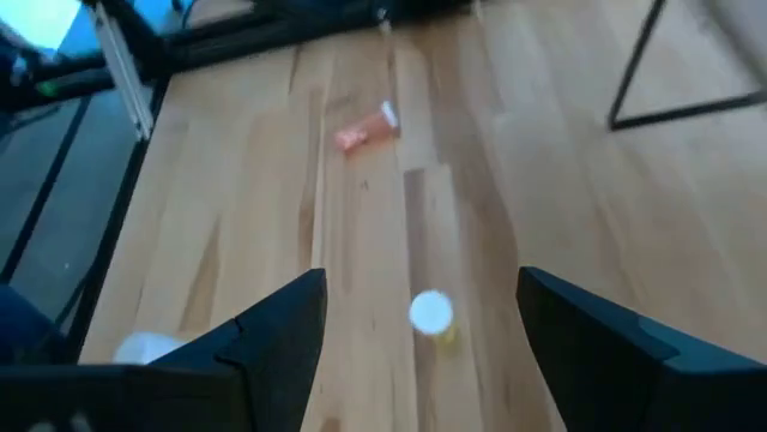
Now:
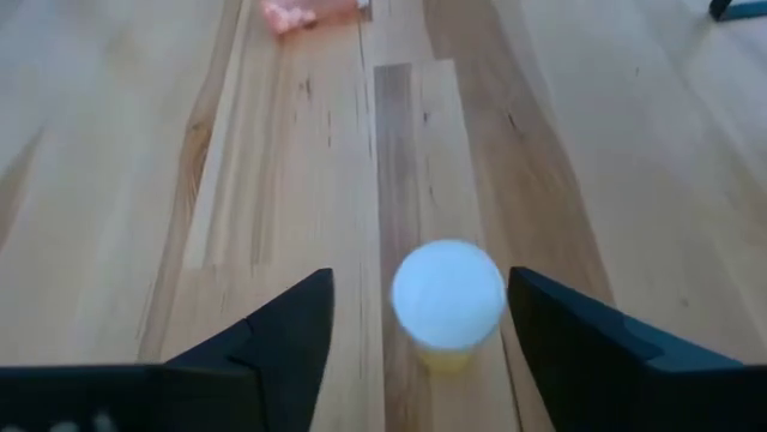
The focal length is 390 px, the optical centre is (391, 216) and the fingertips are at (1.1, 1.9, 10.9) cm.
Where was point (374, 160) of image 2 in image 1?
[405, 232]
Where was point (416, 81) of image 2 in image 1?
[427, 180]
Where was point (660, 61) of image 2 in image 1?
[573, 162]
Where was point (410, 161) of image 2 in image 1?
[425, 234]
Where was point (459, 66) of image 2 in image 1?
[453, 169]
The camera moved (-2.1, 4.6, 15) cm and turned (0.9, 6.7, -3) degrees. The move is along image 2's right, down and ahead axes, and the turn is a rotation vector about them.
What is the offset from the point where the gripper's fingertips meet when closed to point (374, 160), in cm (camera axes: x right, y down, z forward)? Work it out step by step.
Match in image 1: (405, 232)
Lens distortion: small
With the camera's turn undone = (405, 232) rotated by (-0.9, -6.7, 3) degrees = (358, 238)
Disparity in y = 238 - 160 = 78 px
Pixels from centre = 238 - 216 = 22 px
Depth = (focal length · move down - pixels from centre · move ahead) / disparity = (390 · 4.6 - 22 · 15) / 78 = (1794 - 330) / 78 = 1464 / 78 = 18.8 cm
Right of the camera = (x - centre x) · depth / focal length = (374 - 391) · 18.8 / 390 = -0.8 cm
Down from the camera = (y - centre y) · depth / focal length = (160 - 216) · 18.8 / 390 = -2.7 cm
From the fingertips = (right, down, depth) - fingertips = (-0.8, -2.7, 18.8) - (1.1, 1.9, 10.9) = (-1.9, -4.6, 7.9) cm
Between the fingers? no
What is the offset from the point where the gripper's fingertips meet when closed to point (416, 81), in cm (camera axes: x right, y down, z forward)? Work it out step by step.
Match in image 1: (427, 180)
Lens distortion: small
With the camera's turn undone = (427, 180) rotated by (-0.9, -6.7, 3) degrees = (383, 187)
Disparity in y = 187 - 81 = 106 px
Pixels from centre = 187 - 216 = -29 px
Depth = (focal length · move down - pixels from centre · move ahead) / disparity = (390 · 4.6 - (-29) · 15) / 106 = (1794 - (-435)) / 106 = 2229 / 106 = 21.0 cm
Right of the camera = (x - centre x) · depth / focal length = (416 - 391) · 21.0 / 390 = 1.3 cm
Down from the camera = (y - centre y) · depth / focal length = (81 - 216) · 21.0 / 390 = -7.3 cm
From the fingertips = (right, down, depth) - fingertips = (1.3, -7.3, 21.0) - (1.1, 1.9, 10.9) = (0.2, -9.2, 10.1) cm
Between the fingers? no
